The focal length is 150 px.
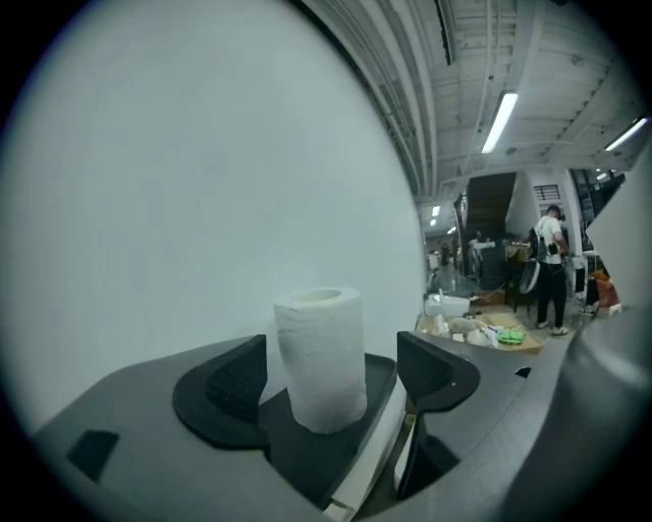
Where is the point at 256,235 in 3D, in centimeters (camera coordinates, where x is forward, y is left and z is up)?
(12.6, 6.3, 2.3)

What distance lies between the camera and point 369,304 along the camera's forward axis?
0.319 metres

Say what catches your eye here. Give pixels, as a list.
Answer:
- person (550, 270)
- white toilet paper roll (321, 358)
- dark wall-mounted holder shelf (311, 450)

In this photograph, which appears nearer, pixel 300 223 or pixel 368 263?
pixel 300 223

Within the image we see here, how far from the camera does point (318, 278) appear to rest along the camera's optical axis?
0.618 ft

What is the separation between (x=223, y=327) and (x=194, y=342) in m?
0.023

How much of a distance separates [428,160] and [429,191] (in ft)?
3.959

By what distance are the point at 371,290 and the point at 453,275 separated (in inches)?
212.71

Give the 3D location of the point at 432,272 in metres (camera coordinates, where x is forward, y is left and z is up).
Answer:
(3.366, -2.561, -0.276)

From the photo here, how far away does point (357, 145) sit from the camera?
38.7 centimetres

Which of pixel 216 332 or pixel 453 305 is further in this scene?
pixel 453 305

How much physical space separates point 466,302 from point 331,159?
2475mm

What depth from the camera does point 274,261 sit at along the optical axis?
140mm

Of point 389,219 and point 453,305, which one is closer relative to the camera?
point 389,219

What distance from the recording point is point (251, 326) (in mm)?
113

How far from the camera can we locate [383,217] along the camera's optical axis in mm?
492

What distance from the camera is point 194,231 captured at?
0.085 meters

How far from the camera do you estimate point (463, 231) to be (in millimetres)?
3724
